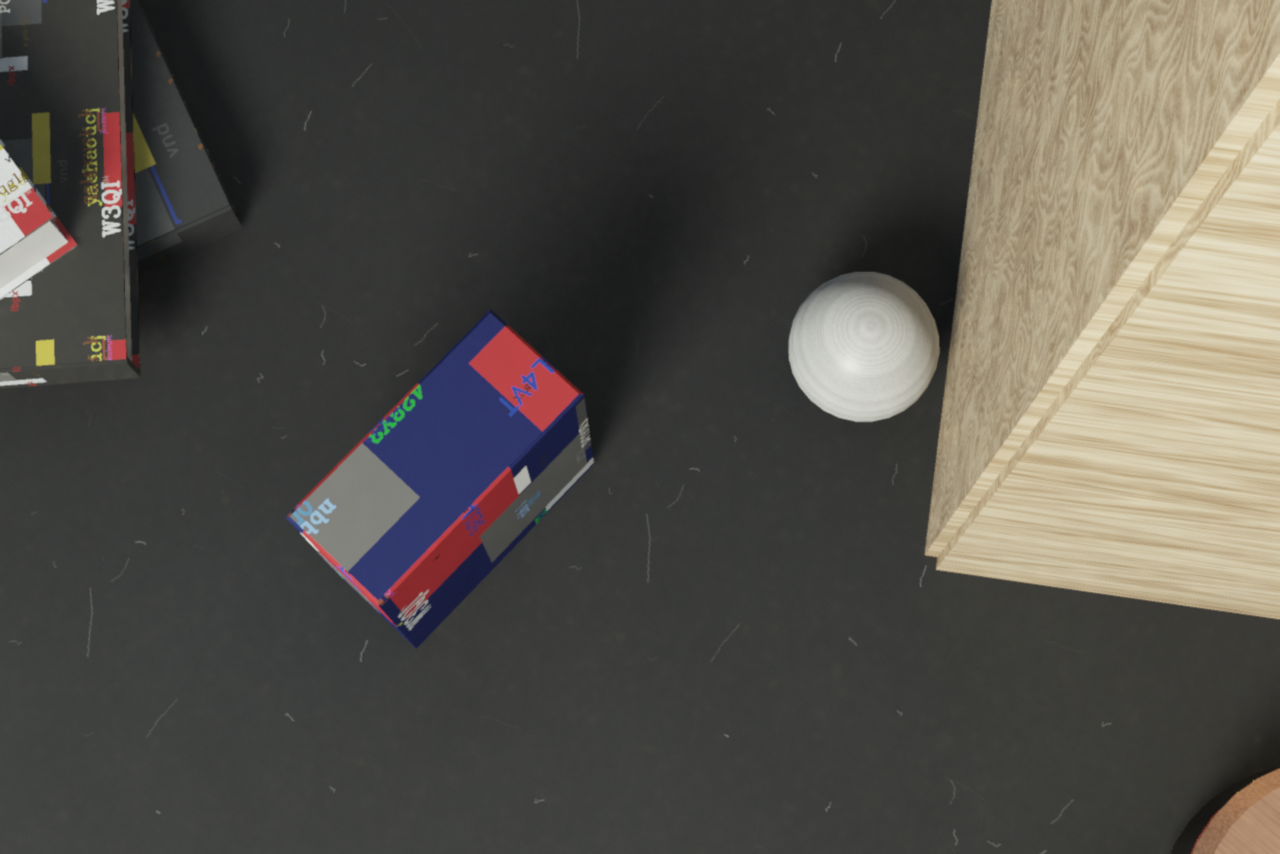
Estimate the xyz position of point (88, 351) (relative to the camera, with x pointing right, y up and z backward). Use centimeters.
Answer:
(-14.3, 2.0, -57.8)

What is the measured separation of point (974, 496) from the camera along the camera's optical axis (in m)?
0.516

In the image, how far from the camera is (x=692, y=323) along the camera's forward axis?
614 millimetres

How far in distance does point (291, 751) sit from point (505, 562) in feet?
0.247

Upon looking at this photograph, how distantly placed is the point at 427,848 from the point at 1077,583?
0.605ft

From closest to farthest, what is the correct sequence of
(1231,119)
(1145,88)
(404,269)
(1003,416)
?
1. (1231,119)
2. (1145,88)
3. (1003,416)
4. (404,269)

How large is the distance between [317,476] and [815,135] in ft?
0.551

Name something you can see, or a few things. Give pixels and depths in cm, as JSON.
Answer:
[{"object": "box", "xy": [450, 479], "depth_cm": 52.0}]

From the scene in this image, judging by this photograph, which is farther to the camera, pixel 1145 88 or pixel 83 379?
pixel 83 379

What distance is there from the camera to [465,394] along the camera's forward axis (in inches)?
20.66

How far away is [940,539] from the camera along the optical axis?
0.574 m

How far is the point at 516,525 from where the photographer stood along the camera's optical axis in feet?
1.901

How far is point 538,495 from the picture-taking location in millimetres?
573

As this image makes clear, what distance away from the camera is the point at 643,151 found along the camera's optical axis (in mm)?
625

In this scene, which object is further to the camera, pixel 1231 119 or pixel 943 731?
pixel 943 731

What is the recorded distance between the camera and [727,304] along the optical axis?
61.5 centimetres

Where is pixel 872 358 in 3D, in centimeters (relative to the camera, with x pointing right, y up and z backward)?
(6.0, 1.8, -57.2)

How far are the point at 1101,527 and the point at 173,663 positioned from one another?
24.8 cm
